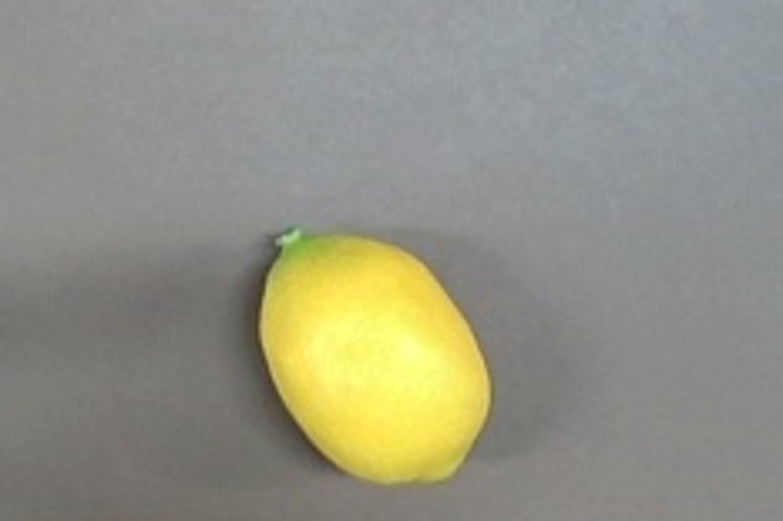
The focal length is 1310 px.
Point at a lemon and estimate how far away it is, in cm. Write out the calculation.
Position in the image: (384, 381)
Opposite edges: (374, 240), (374, 482)
Span in the image = 482 - 240 = 242 px
True span ≈ 7.6 cm
Depth = focal length · true span / span in the image = 1310 · 7.6 / 242 = 41.1 cm
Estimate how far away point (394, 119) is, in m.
0.433
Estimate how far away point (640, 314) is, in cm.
44.5
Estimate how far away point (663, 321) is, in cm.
44.5
